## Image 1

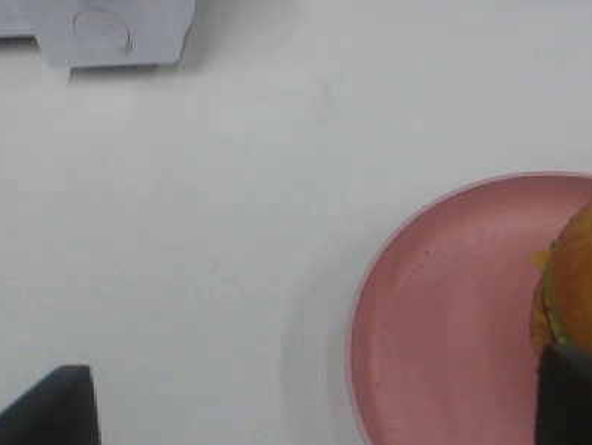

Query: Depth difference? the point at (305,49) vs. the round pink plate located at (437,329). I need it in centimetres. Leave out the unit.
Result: 14.9
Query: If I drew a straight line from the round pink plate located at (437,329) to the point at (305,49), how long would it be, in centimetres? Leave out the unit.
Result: 23.9
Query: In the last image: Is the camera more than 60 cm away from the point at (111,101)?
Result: No.
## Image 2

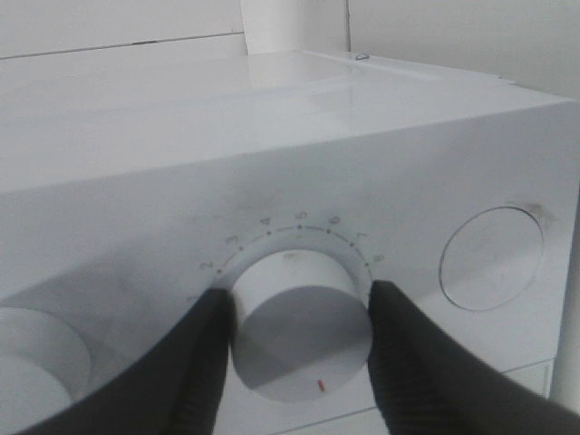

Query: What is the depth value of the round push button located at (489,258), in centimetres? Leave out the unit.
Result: 13.8
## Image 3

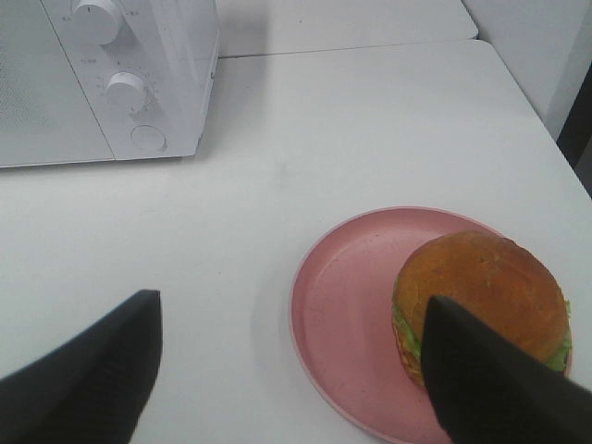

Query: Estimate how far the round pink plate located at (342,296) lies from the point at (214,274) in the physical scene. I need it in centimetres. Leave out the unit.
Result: 12.0
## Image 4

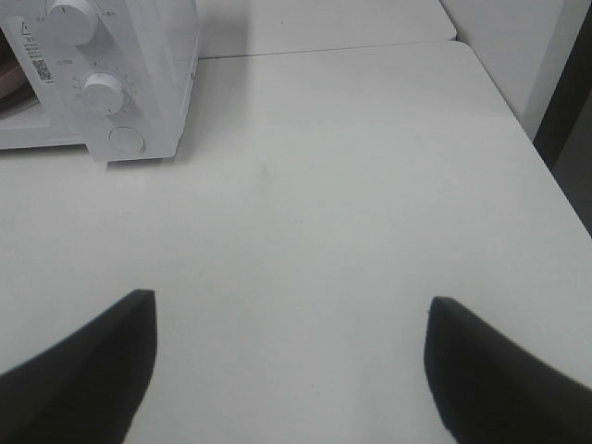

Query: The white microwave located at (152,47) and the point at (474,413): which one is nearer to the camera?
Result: point at (474,413)
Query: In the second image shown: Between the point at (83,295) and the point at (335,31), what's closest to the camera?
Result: point at (83,295)
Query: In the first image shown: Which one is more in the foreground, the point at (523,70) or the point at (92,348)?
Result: point at (92,348)
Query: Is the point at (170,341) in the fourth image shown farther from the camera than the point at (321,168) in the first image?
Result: No.
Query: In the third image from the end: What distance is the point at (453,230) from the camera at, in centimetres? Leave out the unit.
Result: 13.1
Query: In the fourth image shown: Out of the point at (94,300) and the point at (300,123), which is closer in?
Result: point at (94,300)
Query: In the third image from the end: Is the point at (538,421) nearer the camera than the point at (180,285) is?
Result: Yes.
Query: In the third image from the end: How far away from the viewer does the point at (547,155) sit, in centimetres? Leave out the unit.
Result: 13.0
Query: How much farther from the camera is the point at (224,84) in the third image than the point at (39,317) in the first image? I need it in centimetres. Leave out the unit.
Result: 24.4
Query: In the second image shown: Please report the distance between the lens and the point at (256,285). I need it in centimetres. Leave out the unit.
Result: 11.3
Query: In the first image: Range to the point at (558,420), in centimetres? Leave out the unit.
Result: 11.2
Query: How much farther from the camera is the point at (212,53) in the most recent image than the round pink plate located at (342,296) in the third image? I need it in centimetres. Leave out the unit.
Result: 31.6
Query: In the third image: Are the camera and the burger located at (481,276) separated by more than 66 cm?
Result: No.
